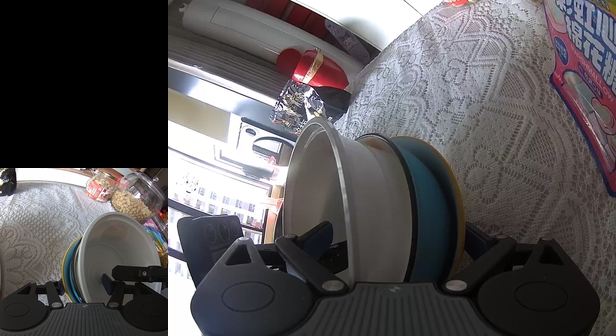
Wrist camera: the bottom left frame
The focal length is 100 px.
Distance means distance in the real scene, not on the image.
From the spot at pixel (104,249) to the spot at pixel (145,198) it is 40 cm.
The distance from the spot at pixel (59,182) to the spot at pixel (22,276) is 158 cm.
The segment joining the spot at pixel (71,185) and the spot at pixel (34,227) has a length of 153 cm.
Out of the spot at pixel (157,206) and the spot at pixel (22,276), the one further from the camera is the spot at pixel (157,206).
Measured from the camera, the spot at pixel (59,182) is 121 cm away.
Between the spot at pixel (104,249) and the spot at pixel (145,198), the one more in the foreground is the spot at pixel (104,249).
